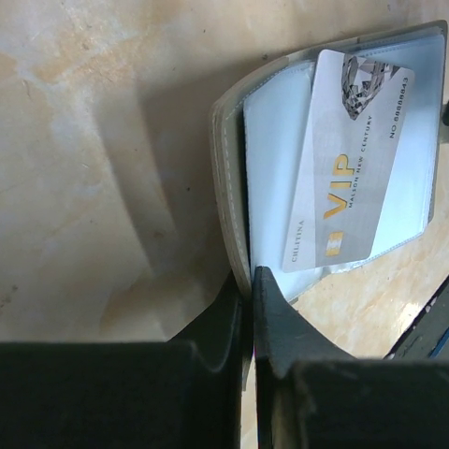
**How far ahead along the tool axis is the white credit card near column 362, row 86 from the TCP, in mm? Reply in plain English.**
Close to 57mm.

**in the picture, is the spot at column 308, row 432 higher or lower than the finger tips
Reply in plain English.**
In the picture, the spot at column 308, row 432 appears lower than the finger tips.

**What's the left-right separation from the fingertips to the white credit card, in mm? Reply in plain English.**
Close to 42mm to the right.

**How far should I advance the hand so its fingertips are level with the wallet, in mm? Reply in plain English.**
26mm ahead.

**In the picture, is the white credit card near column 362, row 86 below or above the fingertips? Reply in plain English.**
The white credit card near column 362, row 86 appears above the fingertips in the picture.

